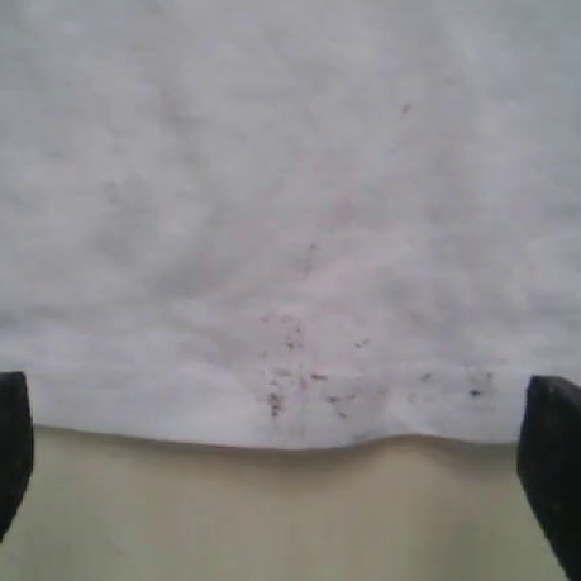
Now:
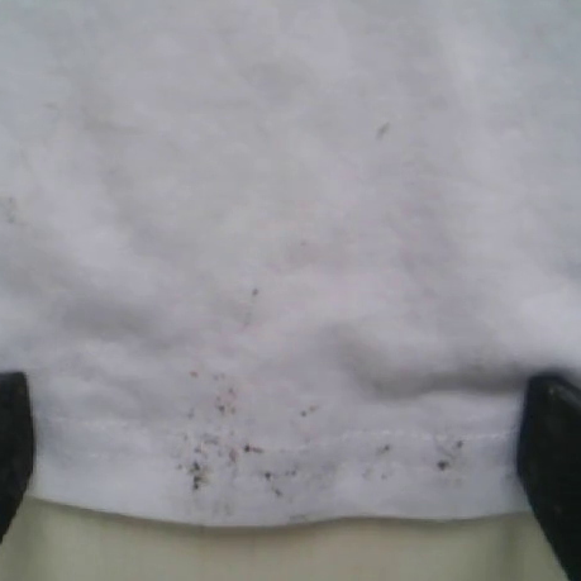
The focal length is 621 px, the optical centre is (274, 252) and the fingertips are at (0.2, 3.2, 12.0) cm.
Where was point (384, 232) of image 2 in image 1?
[411, 191]
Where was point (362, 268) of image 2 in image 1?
[398, 221]
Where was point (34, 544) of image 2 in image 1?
[137, 481]
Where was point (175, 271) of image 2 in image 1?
[246, 234]
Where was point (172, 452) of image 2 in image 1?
[252, 386]
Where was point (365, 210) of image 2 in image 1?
[397, 173]
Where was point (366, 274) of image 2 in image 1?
[401, 225]
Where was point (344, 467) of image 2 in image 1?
[394, 392]
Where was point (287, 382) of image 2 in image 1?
[343, 318]
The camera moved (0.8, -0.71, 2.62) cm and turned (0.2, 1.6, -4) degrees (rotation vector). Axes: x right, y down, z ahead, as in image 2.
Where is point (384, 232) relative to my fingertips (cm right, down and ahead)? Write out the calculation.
In image 1: (411, 191)
Lens distortion: small
Without the rotation = (411, 191) rotated by (-0.2, -1.6, 4) degrees = (397, 203)
Parallax in y = 203 - 232 = -29 px
Pixels from centre = 203 - 252 = -49 px
Depth = (focal length · move down - pixels from centre · move ahead) / parallax = (621 · (-0.71) - (-49) · 2.62) / (-29) = (-440.91 - (-128.38)) / (-29) = -312.53 / (-29) = 10.8 cm
Right of the camera = (x - centre x) · depth / focal length = (384 - 274) · 10.8 / 621 = 1.9 cm
Down from the camera = (y - centre y) · depth / focal length = (232 - 252) · 10.8 / 621 = -0.3 cm
From the fingertips = (right, down, depth) - fingertips = (1.9, -0.3, 10.8) - (0.2, 3.2, 12.0) = (1.7, -3.5, -1.2) cm
Would closing now pinch that exact spot? no
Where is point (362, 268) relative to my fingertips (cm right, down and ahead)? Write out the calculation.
In image 1: (398, 221)
Lens distortion: small
Without the rotation = (398, 221) rotated by (-0.2, -1.6, 4) degrees = (382, 231)
Parallax in y = 231 - 268 = -37 px
Pixels from centre = 231 - 252 = -21 px
Depth = (focal length · move down - pixels from centre · move ahead) / parallax = (621 · (-0.71) - (-21) · 2.62) / (-37) = (-440.91 - (-55.02)) / (-37) = -385.89 / (-37) = 10.4 cm
Right of the camera = (x - centre x) · depth / focal length = (362 - 274) · 10.4 / 621 = 1.5 cm
Down from the camera = (y - centre y) · depth / focal length = (268 - 252) · 10.4 / 621 = 0.3 cm
From the fingertips = (right, down, depth) - fingertips = (1.5, 0.3, 10.4) - (0.2, 3.2, 12.0) = (1.3, -2.9, -1.6) cm
Would closing now pinch that exact spot? no
